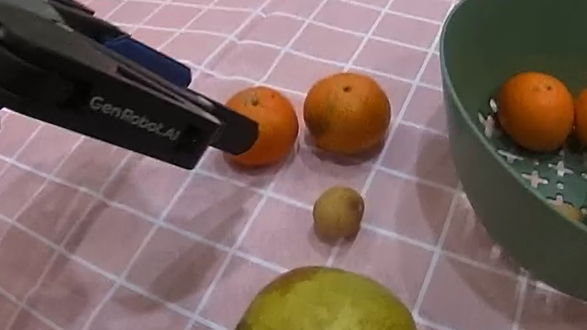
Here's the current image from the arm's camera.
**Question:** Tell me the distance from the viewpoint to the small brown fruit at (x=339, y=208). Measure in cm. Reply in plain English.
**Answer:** Around 22.9 centimeters.

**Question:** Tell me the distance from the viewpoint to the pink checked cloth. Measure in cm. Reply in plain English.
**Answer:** Around 24.3 centimeters.

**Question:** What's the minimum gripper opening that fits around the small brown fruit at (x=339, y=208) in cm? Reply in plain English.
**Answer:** The small brown fruit at (x=339, y=208): about 2.3 centimeters.

